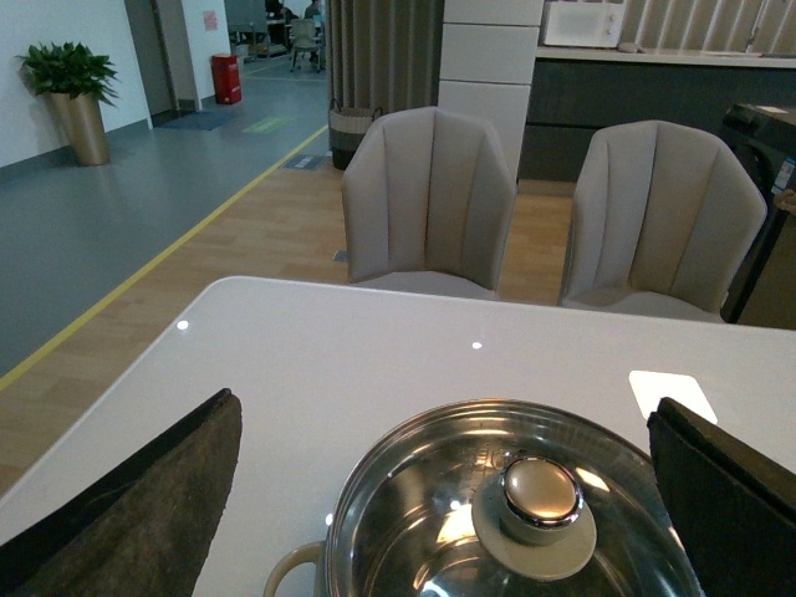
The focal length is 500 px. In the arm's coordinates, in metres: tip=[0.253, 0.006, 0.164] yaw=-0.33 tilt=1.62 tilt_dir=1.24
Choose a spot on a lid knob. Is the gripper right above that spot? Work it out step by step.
Lid knob: pixel (537, 491)
Going straight down, the gripper lands: below the image
Error right in the image ≈ 0.072 m
Error up in the image ≈ 0.108 m
Image right, in the arm's axes = (cos(yaw), sin(yaw)) = (cos(-0.33), sin(-0.33)) = (0.946, -0.324)
Image up, in the arm's axes = (-sin(yaw), cos(yaw)) = (0.324, 0.946)
Move = error right × image right + error up × image up = 0.072 × (0.946, -0.324) + 0.108 × (0.324, 0.946) = (0.103, 0.079) m
Target = tip + move = (0.253, 0.006) + (0.103, 0.079) = (0.356, 0.085) m
Distance to move = √(0.103² + 0.079²) = 0.130 m
Lined up (within 0.02 m)? 0.130 ≥ 0.02, so no
